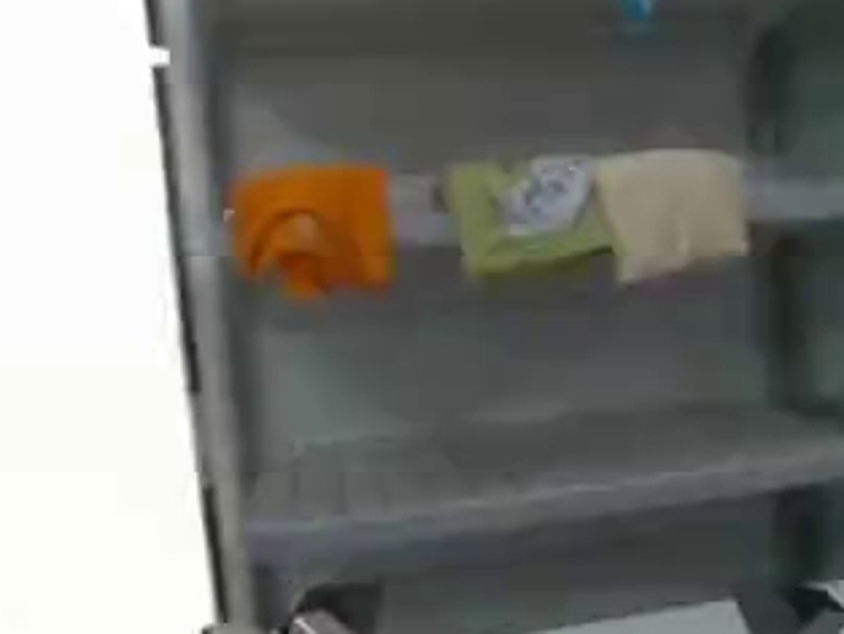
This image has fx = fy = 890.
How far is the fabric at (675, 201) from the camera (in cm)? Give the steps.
True size ≈ 15.0 cm
Opposite edges: (663, 152), (691, 264)
Size in the image = sqrt((691 - 663)^2 + (264 - 152)^2) = 115 px
Depth = focal length * true size / size in the image = 890 * 15.0 / 115 = 116.1 cm
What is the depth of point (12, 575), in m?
1.599
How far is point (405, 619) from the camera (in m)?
1.491
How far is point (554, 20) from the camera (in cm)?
139.0
